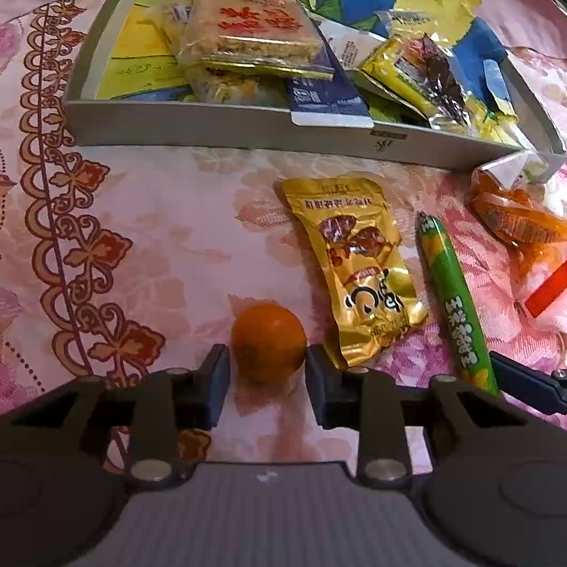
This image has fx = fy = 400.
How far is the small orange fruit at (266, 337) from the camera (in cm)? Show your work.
True span ≈ 3.2 cm
Opposite edges: (255, 304), (282, 381)
Span in the image = √((282 − 255)² + (381 − 304)²) = 82 px
Depth = focal length × true span ÷ span in the image = 400 × 3.2 ÷ 82 = 15.6 cm
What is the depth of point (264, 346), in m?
0.14
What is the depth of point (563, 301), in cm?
22.2
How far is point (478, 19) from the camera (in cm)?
32.8
